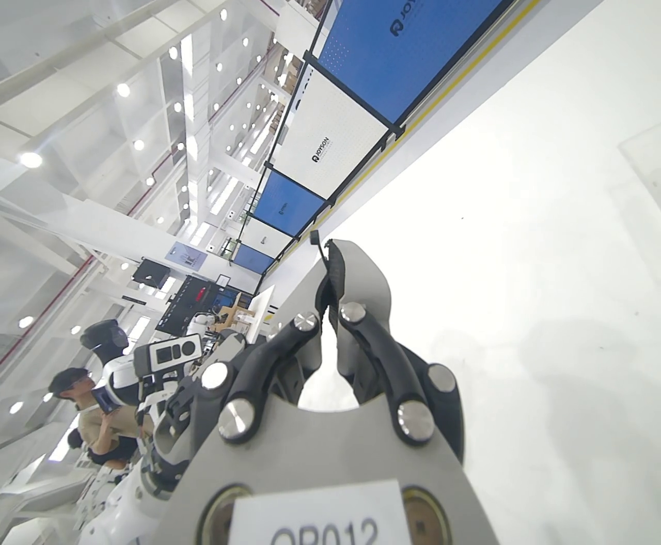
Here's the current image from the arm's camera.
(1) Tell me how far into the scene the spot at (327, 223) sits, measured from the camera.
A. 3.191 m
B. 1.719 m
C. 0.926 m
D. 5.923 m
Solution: A
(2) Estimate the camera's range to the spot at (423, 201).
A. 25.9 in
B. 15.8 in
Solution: B
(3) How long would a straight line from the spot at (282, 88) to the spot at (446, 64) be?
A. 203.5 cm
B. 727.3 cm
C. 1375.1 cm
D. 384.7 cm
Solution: B
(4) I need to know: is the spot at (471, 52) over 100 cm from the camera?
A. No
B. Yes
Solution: B
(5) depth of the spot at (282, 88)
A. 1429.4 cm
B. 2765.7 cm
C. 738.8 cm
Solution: C
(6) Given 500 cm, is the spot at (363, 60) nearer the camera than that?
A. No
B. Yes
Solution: B
